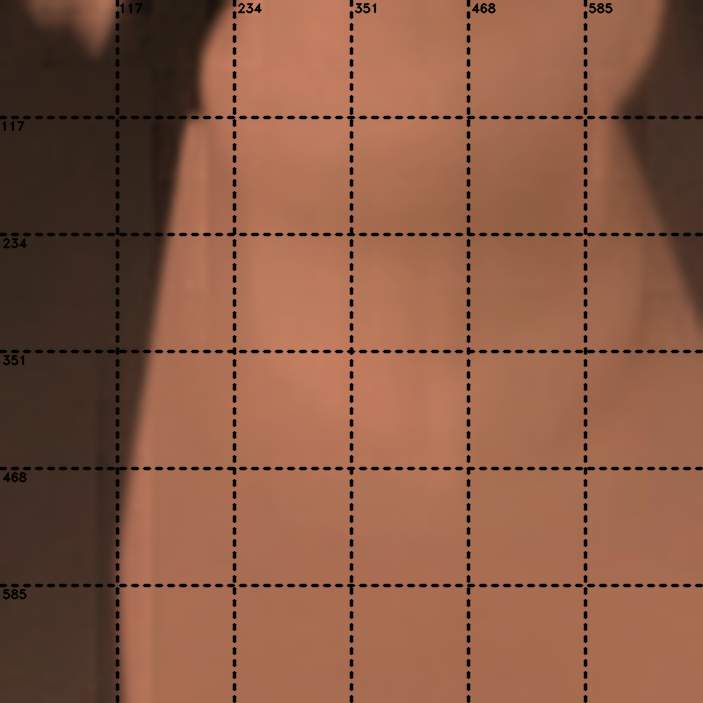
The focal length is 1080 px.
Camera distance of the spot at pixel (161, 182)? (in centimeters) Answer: About 14.4 cm
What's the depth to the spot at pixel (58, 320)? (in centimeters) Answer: About 15.0 cm
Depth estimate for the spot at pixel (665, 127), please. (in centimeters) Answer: About 13.6 cm
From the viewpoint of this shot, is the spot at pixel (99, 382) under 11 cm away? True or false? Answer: False
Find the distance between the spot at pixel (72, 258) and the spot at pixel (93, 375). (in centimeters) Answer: About 1.0 cm
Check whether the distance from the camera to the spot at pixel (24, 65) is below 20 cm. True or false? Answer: True
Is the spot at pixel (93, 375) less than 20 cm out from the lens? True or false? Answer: True
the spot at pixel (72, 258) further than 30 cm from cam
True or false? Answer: False
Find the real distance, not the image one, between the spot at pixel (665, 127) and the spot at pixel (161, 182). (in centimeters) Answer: About 6.5 cm
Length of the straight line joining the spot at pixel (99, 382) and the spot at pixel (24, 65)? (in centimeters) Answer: About 2.7 cm
